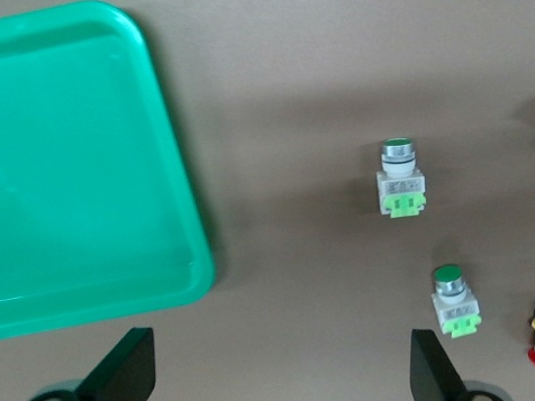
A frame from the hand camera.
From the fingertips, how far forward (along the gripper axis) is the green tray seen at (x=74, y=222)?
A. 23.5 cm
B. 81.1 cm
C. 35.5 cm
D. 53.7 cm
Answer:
A
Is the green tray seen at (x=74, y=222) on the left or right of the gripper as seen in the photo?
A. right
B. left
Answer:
B
